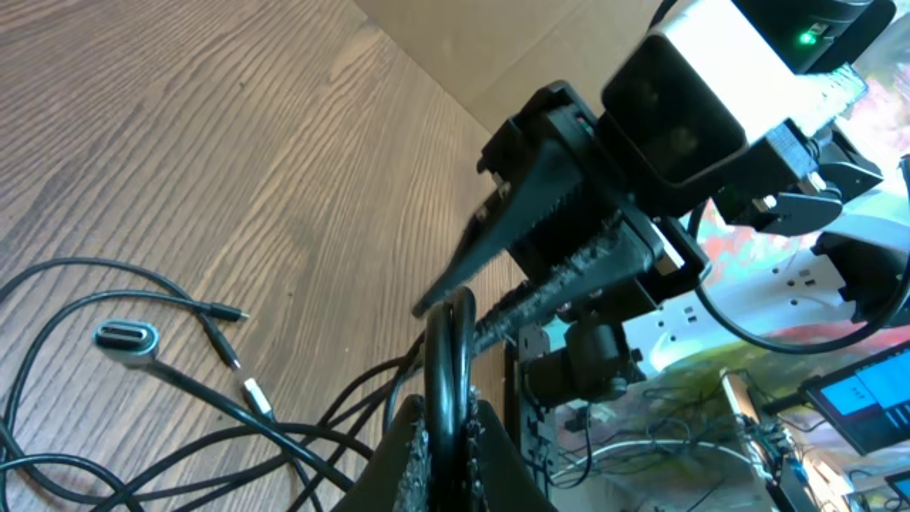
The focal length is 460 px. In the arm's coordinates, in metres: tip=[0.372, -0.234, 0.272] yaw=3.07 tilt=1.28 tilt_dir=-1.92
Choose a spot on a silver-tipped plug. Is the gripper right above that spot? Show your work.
Silver-tipped plug: at (249, 394)
Going straight down, the gripper lands: below the picture
Error right in the picture ~ 0.050 m
Error up in the picture ~ 0.114 m
Picture right, in the arm's axes = (cos(yaw), sin(yaw)) = (cos(3.07), sin(3.07)) = (-0.997, 0.072)
Picture up, in the arm's axes = (-sin(yaw), cos(yaw)) = (-0.072, -0.997)
Move = error right * picture right + error up * picture up = 0.050 * (-0.997, 0.072) + 0.114 * (-0.072, -0.997) = (-0.058, -0.110) m
New position = tip + move = (0.372, -0.234) + (-0.058, -0.110) = (0.314, -0.344) m
Length of the move = sqrt((-0.058)**2 + (-0.110)**2) = 0.124 m
Lined up (within 0.02 m)? 0.124 >= 0.02, so no
